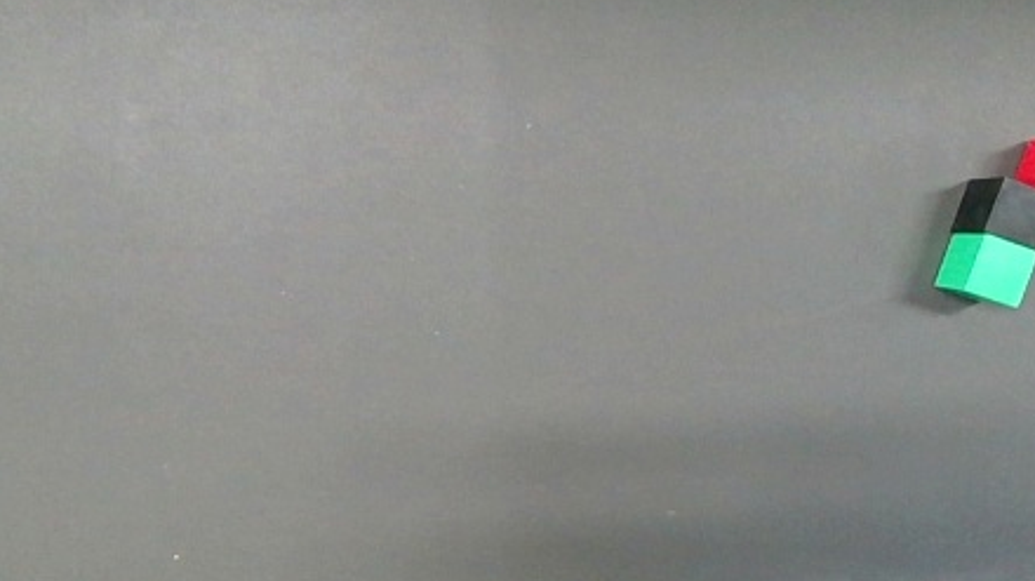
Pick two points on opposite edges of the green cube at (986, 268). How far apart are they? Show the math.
Actual size ≈ 3.9 cm
Edges: (976, 300), (997, 238)
Size in the image = √((997 - 976)² + (300 - 238)²) = 65 px
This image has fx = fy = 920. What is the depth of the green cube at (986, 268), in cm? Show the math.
Distance from the camera = focal length · actual size / size in the image = 920 · 3.9 / 65 = 55.2 cm
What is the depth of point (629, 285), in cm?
56.2
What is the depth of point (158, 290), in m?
0.547
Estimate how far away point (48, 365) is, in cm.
54.7
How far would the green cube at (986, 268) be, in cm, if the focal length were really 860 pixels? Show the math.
Distance from the camera = focal length · actual size / size in the image = 860 · 3.9 / 65 = 51.6 cm
